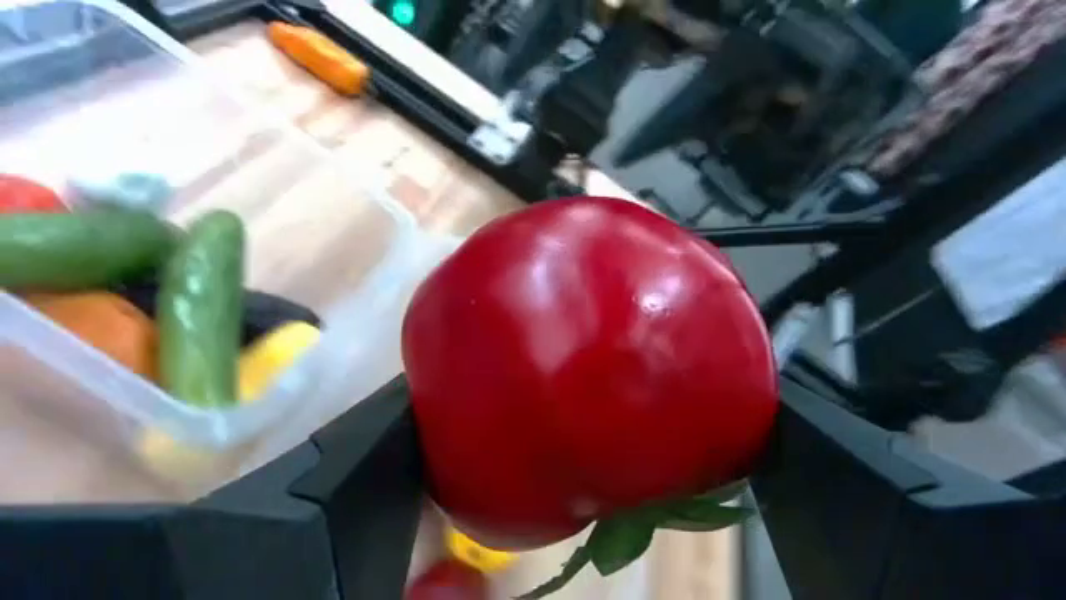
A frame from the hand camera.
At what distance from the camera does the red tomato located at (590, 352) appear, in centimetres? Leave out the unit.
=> 7.6
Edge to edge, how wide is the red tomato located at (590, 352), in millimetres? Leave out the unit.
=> 57
